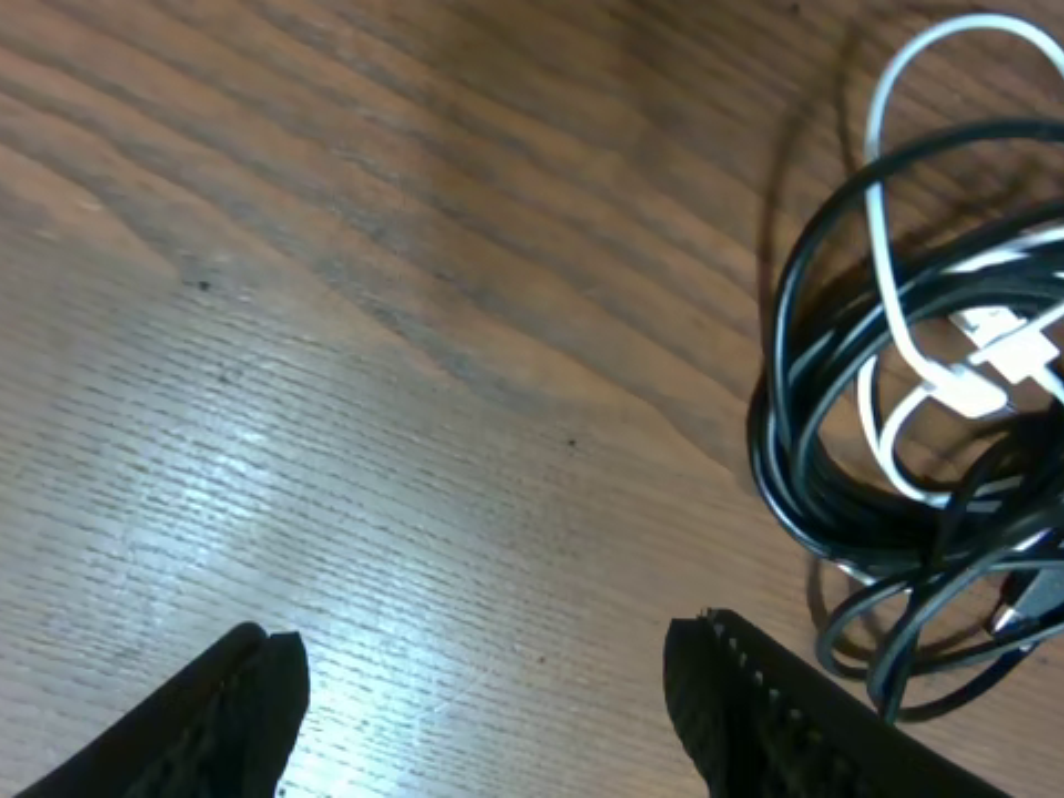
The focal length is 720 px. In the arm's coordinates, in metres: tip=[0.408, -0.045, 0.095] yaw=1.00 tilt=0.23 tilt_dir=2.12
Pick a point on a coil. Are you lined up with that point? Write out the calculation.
Coil: pixel (983, 422)
Where the gripper would land: (435, 432)
Offset right in the picture ≈ 0.158 m
Offset up in the picture ≈ 0.002 m
Picture right, in the arm's axes = (cos(yaw), sin(yaw)) = (cos(1.00), sin(1.00)) = (0.540, 0.841)
Picture up, in the arm's axes = (-sin(yaw), cos(yaw)) = (-0.841, 0.540)
Move = offset right * picture right + offset up * picture up = 0.158 * (0.540, 0.841) + 0.002 * (-0.841, 0.540) = (0.084, 0.134) m
Target = tip + move = (0.408, -0.045) + (0.084, 0.134) = (0.492, 0.089) m
Distance to move = sqrt(0.084^2 + 0.134^2) = 0.158 m
Lined up (within 0.02 m)? 0.158 >= 0.02, so no
